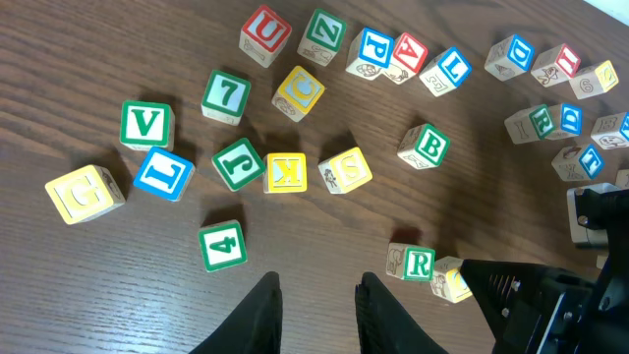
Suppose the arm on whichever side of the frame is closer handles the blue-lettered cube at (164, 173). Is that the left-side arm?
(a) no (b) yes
(b)
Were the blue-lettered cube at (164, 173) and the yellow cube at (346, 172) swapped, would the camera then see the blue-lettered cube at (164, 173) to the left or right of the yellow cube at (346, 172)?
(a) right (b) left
(a)
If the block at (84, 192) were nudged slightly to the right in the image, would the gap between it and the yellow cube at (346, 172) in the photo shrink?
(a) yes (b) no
(a)
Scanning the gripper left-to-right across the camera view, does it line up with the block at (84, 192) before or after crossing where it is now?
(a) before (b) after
(a)
